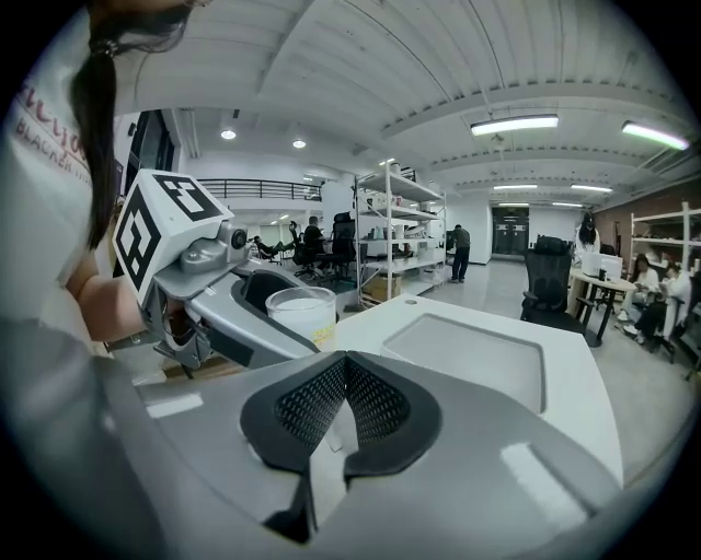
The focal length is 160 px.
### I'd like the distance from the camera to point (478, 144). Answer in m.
It's roughly 2.099 metres from the lens.

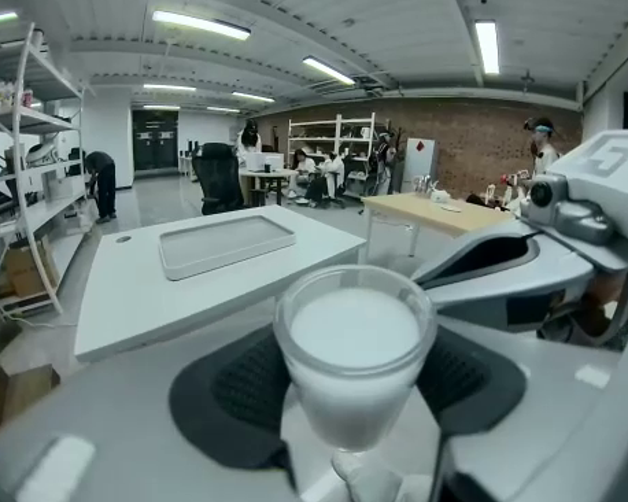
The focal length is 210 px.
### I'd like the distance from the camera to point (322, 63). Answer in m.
It's roughly 2.320 metres from the lens.

